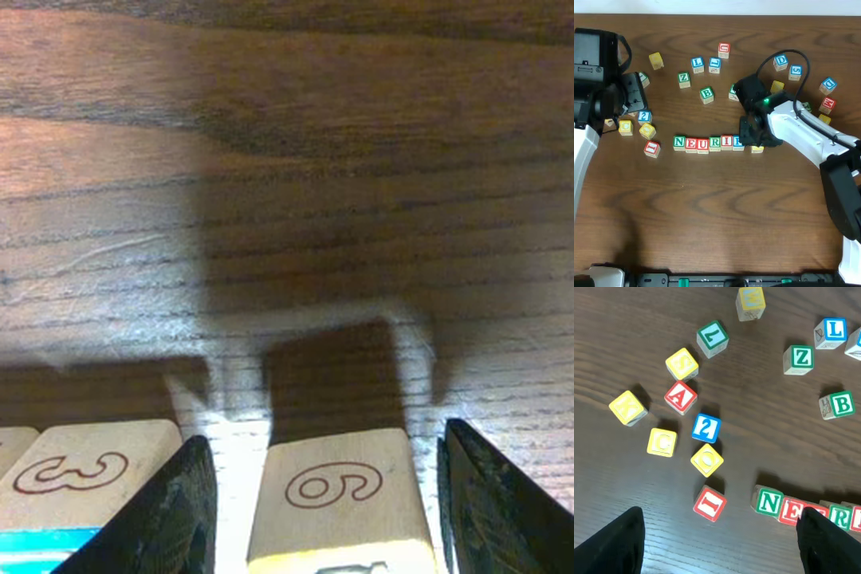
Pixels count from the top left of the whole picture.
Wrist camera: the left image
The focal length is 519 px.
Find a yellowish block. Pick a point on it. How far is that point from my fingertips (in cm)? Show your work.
Where the fingertips would meet: pixel (313, 475), depth ≈ 9.5 cm
Yellowish block: pixel (335, 495), depth ≈ 8.9 cm
Forward = object depth - fingertip depth = 8.9 - 9.5 = -0.6 cm
Right of the fingertips ≈ 0.4 cm
Down from the fingertips ≈ 0.1 cm
Straight-line distance = sqrt(forward^2 + right^2 + down^2) = sqrt((-0.6)^2 + 0.4^2 + 0.1^2) = 0.7 cm
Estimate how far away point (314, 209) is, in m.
0.094
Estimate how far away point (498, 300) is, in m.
0.098
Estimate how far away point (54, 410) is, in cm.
10.8
